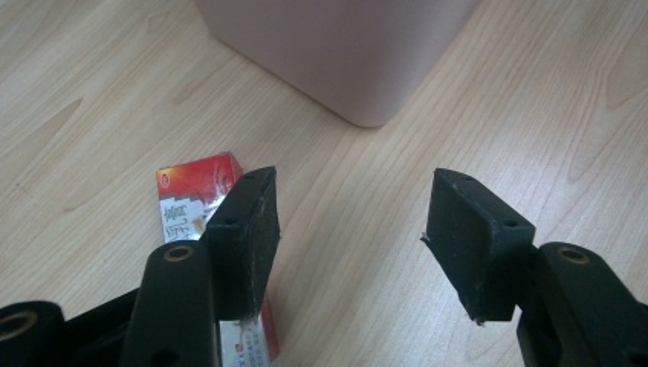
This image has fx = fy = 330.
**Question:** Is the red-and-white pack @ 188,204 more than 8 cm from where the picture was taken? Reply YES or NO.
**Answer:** YES

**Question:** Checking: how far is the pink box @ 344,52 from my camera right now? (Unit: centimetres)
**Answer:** That's 14.2 cm.

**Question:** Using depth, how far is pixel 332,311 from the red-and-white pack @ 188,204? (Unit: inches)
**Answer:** About 3.7 in.

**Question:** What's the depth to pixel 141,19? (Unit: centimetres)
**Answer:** It's roughly 23.5 cm from the lens.

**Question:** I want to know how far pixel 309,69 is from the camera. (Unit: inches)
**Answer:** Pixel 309,69 sits about 6.9 in away.

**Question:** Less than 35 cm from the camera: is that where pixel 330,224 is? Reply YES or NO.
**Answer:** YES

